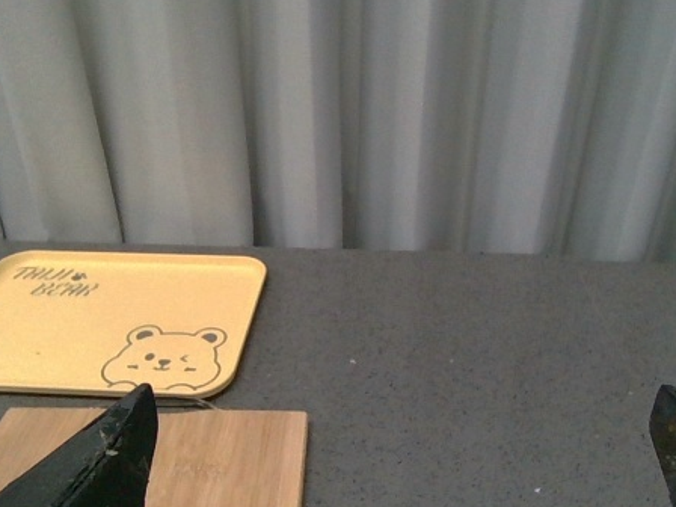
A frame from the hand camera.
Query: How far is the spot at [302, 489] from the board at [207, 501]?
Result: 6.4 cm
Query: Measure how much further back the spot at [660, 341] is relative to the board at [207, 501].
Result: 17.5 cm
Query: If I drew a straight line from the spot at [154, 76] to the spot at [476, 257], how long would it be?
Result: 41.5 cm
